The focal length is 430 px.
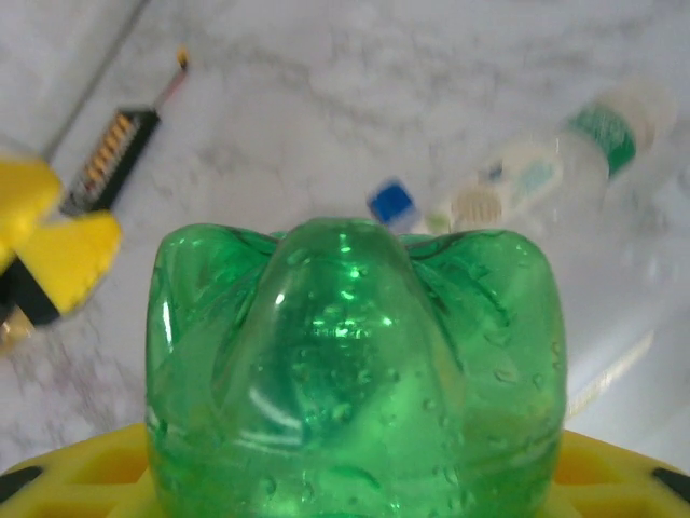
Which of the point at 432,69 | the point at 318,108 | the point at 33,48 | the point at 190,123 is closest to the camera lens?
the point at 432,69

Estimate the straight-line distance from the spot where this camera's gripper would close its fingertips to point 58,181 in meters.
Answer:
0.154

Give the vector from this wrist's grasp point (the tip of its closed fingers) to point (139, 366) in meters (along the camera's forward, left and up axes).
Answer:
(0.253, 0.169, -0.049)

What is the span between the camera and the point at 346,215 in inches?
12.38

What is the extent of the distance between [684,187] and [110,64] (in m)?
0.708

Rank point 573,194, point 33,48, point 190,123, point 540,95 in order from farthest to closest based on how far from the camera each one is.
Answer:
point 33,48
point 190,123
point 540,95
point 573,194

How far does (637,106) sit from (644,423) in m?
0.154

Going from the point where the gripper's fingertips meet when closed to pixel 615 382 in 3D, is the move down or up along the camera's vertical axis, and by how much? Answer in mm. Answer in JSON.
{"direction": "down", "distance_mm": 22}

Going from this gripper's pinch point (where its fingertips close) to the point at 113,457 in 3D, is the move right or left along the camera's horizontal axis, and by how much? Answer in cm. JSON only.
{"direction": "left", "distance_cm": 3.9}

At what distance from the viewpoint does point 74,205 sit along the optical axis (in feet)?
1.515

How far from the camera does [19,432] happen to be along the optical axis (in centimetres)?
38.0

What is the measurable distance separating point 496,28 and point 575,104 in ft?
0.325

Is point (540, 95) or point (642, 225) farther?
point (540, 95)

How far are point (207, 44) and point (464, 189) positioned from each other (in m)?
0.443

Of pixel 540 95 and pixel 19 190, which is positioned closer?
pixel 19 190

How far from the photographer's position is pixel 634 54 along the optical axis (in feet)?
0.867

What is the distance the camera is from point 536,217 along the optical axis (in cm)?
19.5

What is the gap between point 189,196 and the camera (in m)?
0.408

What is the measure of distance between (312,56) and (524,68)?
20.5 centimetres

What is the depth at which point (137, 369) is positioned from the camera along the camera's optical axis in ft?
1.133

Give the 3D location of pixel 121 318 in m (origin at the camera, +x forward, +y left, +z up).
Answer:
(0.380, 0.201, -0.051)

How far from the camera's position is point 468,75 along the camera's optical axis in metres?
0.316

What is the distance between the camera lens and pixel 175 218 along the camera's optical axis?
404 mm

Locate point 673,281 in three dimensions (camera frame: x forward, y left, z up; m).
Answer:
(0.208, -0.163, -0.009)

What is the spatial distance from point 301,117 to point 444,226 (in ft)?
0.754

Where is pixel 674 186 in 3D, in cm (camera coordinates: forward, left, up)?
(22.5, -17.6, 4.1)

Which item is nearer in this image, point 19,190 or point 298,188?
point 19,190
